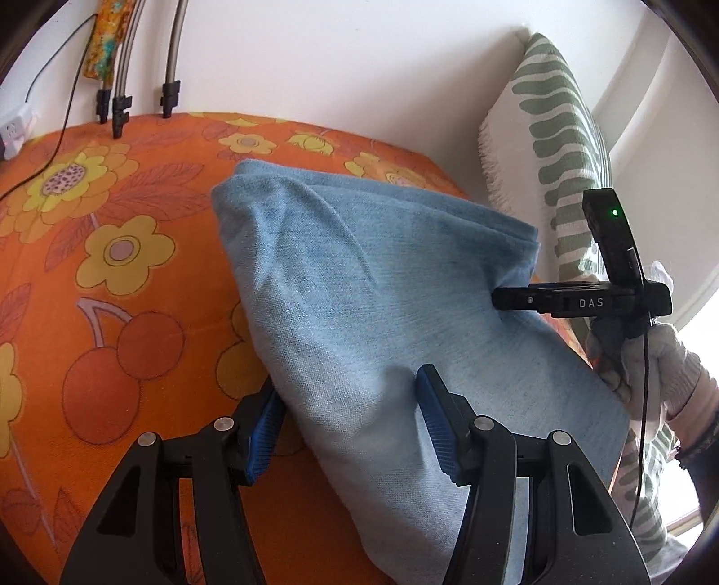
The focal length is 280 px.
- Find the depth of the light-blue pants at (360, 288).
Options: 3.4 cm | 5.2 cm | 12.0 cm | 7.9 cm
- 12.0 cm
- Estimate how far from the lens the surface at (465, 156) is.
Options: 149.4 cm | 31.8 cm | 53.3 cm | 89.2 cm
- 53.3 cm
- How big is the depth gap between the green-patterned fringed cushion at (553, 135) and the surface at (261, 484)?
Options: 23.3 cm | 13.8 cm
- 23.3 cm
